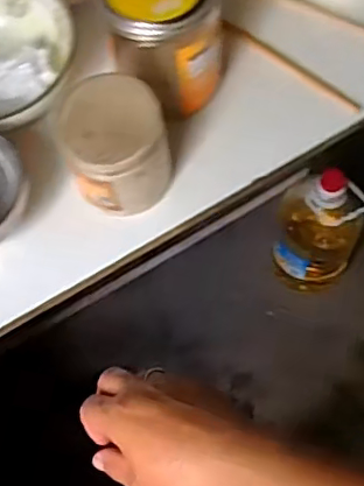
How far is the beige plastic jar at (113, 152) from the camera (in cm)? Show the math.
Opposite edges: (113, 71), (114, 215)
Real size ≈ 12.0 cm
Size in pixels = sqrt((114 - 113)^2 + (215 - 71)^2) = 144 px
Focal length ≈ 660 px
Distance = focal length * real size / size in pixels = 660 * 12.0 / 144 = 55.0 cm
